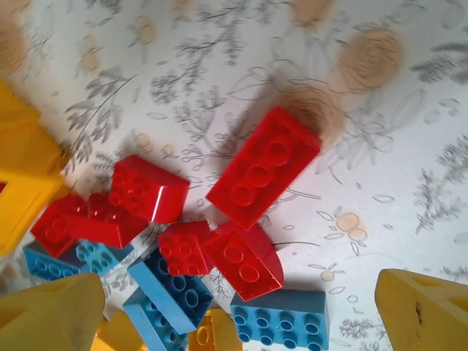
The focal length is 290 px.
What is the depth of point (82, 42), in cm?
18.1
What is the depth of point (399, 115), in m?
0.138
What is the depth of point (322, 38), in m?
0.137
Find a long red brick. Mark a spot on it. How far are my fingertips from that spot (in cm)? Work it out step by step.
Where the fingertips would meet: pixel (239, 284), depth ≈ 9.3 cm
Long red brick: pixel (263, 168), depth ≈ 15.0 cm
Forward = object depth - fingertip depth = 15.0 - 9.3 = 5.7 cm
Right of the fingertips ≈ 1.3 cm
Down from the fingertips ≈ -3.9 cm
Total distance = √(forward² + right² + down²) = √(5.7² + 1.3² + (-3.9)²) = 7.0 cm
